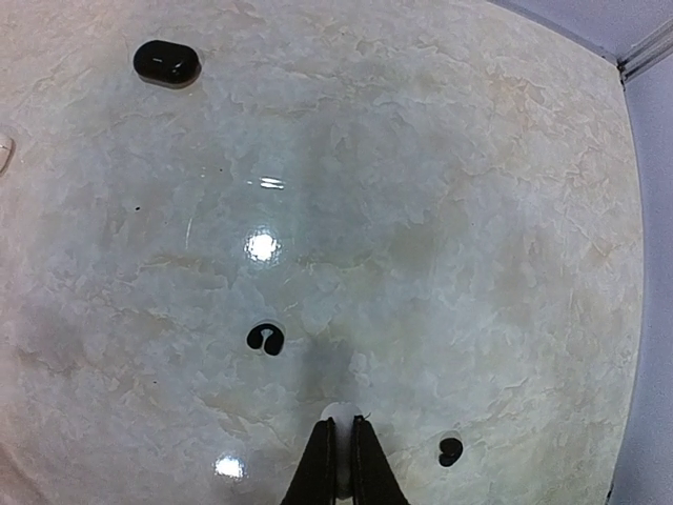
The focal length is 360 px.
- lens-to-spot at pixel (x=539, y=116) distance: 0.336 m.
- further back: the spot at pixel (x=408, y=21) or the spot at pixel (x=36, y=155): The spot at pixel (x=408, y=21).
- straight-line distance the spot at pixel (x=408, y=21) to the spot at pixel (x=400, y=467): 0.438 m.
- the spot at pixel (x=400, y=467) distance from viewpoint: 0.267 m.
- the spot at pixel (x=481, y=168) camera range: 0.313 m.
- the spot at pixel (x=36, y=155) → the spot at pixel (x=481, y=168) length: 0.434 m.
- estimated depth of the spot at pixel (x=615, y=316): 0.318 m.
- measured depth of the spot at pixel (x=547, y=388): 0.295 m.
